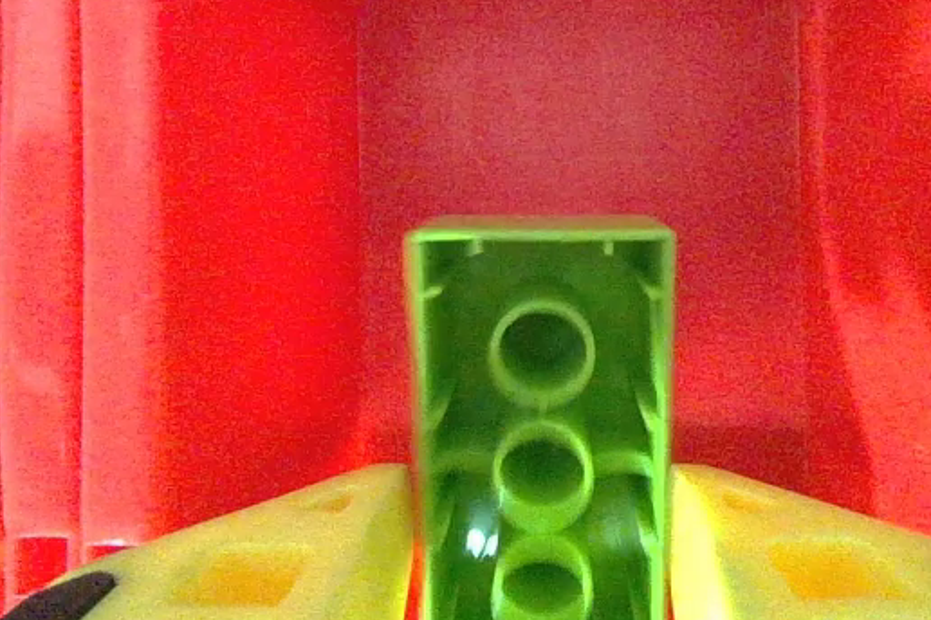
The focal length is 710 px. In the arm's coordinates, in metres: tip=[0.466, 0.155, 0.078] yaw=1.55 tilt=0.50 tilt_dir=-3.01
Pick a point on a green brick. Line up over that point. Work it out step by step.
Green brick: pixel (540, 316)
Spot straight below the gripper: (539, 500)
Gap right in the image ≈ 0.001 m
Gap up in the image ≈ 0.024 m
Image right, in the arm's axes = (cos(yaw), sin(yaw)) = (cos(1.55), sin(1.55)) = (0.021, 1.000)
Image up, in the arm's axes = (-sin(yaw), cos(yaw)) = (-1.000, 0.021)
Move = gap right * image right + gap up * image up = 0.001 * (0.021, 1.000) + 0.024 * (-1.000, 0.021) = (-0.024, 0.002) m
New position = tip + move = (0.466, 0.155) + (-0.024, 0.002) = (0.442, 0.157) m
Length of the move = sqrt((-0.024)^2 + 0.002^2) = 0.024 m
Lined up to begin with (within 0.02 m)? 0.024 >= 0.02, so no
